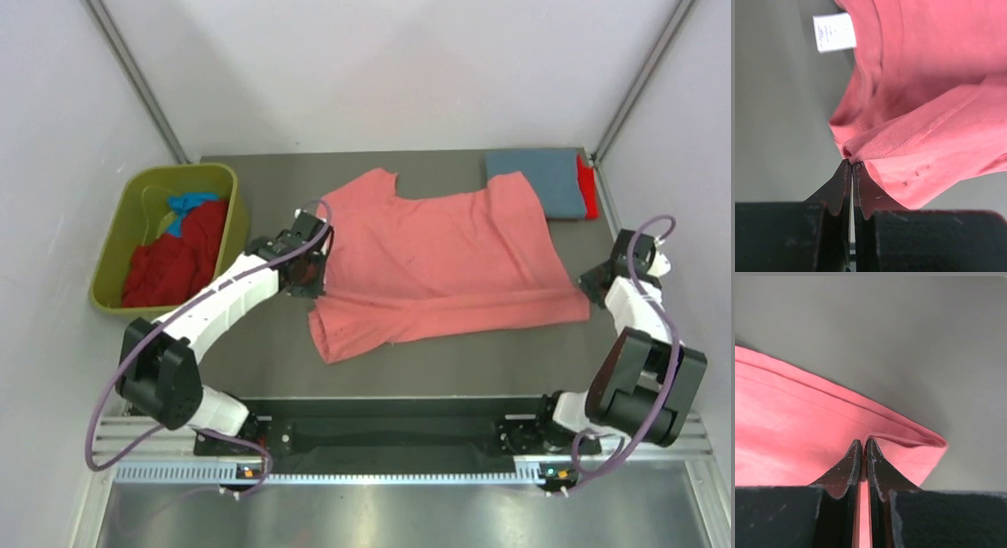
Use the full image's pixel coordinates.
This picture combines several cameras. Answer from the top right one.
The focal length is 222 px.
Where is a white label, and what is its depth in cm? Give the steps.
Pixel: (834, 32)
Opposite edges: (814, 35), (853, 29)
Apparent span = √((853 − 814)² + (35 − 29)²) = 39 px
Physical span ≈ 3.3 cm
Distance = focal length × physical span ÷ apparent span = 222 × 3.3 ÷ 39 = 18.8 cm
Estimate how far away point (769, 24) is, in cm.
20.3
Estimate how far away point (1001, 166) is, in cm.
22.9
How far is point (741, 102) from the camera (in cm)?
23.5
